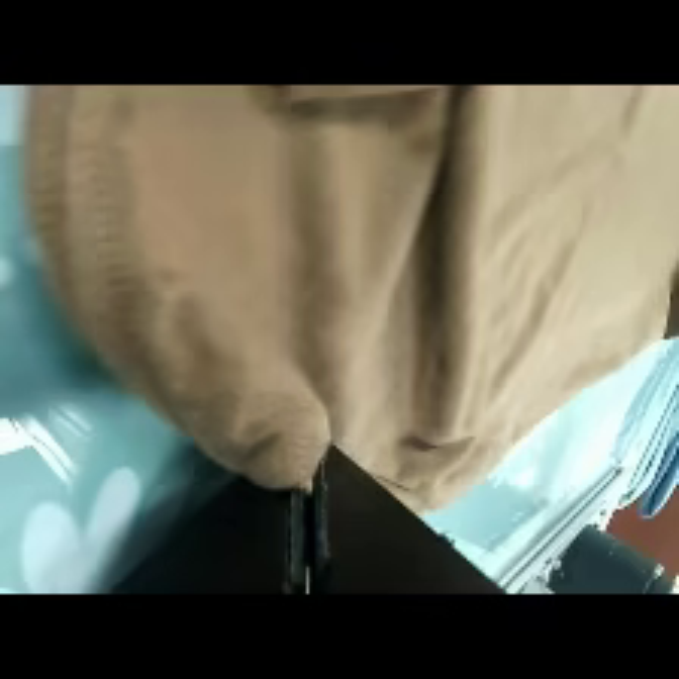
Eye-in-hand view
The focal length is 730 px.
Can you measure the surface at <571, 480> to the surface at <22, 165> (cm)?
approx 55.3 centimeters
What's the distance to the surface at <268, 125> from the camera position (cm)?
Depth: 15.7 centimeters.
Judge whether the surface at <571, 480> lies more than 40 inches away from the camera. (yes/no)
No.
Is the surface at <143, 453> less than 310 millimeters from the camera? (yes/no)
Yes.
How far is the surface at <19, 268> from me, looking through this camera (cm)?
Somewhere near 13.2 centimeters.
